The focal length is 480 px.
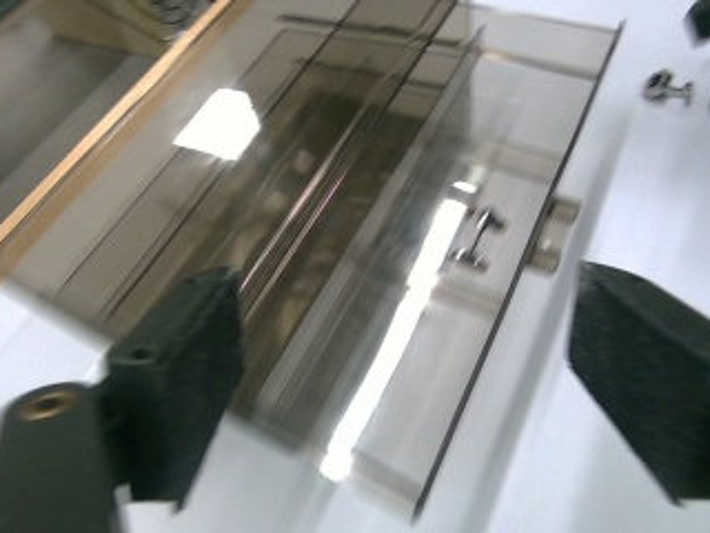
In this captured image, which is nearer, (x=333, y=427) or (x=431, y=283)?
(x=333, y=427)

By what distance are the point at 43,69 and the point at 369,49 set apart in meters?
1.79

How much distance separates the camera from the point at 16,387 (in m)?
0.29

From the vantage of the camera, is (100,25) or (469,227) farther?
(100,25)

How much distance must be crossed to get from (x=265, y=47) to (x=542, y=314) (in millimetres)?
248

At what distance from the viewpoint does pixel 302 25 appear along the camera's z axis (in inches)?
12.23

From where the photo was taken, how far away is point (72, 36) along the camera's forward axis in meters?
1.67

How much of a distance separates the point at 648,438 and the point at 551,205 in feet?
0.42

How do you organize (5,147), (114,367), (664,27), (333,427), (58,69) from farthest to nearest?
(58,69), (5,147), (664,27), (333,427), (114,367)

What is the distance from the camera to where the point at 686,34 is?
13.17 inches

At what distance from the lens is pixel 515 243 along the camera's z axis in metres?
0.28

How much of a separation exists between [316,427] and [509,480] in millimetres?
96

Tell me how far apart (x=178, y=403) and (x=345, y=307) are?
0.629 feet

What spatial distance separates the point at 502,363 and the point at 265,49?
253 mm

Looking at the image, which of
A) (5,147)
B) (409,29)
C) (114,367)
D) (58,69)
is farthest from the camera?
(58,69)

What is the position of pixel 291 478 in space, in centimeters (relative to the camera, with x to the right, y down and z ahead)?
(-3.1, 10.5, 23.7)

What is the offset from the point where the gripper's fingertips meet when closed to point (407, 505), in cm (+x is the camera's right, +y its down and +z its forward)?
(1.4, 10.3, 10.8)

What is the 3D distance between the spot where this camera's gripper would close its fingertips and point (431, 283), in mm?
166

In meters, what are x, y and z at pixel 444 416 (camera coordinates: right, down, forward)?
(0.045, 0.074, 0.238)

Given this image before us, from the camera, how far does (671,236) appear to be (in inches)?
10.32

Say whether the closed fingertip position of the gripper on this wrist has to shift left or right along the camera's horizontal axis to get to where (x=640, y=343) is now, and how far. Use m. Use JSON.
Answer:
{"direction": "right", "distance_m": 0.036}

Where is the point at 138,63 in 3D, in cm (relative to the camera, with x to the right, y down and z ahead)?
(-69.4, -65.2, 154.0)

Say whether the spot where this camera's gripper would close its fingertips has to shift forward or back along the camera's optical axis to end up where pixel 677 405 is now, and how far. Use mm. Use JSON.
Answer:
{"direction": "back", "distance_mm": 43}

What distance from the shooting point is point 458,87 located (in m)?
0.29

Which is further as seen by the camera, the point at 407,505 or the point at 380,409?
the point at 380,409

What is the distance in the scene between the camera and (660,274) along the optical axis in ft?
0.83

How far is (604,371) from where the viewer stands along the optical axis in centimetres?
8.9
